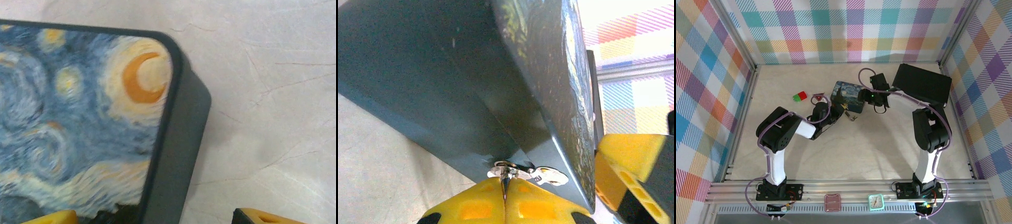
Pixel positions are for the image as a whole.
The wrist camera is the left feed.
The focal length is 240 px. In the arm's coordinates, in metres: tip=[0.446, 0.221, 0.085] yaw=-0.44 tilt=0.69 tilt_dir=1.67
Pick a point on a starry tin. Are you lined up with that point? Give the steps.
Starry tin: pixel (50, 107)
Going straight down, the gripper lands at: (155, 222)
Gap right in the picture ≈ -0.047 m
Gap up in the picture ≈ 0.049 m
Picture right, in the arm's axes = (cos(yaw), sin(yaw)) = (cos(-0.44), sin(-0.44)) = (0.905, -0.426)
Picture up, in the arm's axes = (-sin(yaw), cos(yaw)) = (0.426, 0.905)
Move = gap right × picture right + gap up × picture up = -0.047 × (0.905, -0.426) + 0.049 × (0.426, 0.905) = (-0.022, 0.064) m
New position = tip + move = (0.446, 0.221) + (-0.022, 0.064) = (0.424, 0.285) m
Length of the move = √((-0.022)² + 0.064²) = 0.068 m
Lined up (within 0.02 m)? 0.068 ≥ 0.02, so no
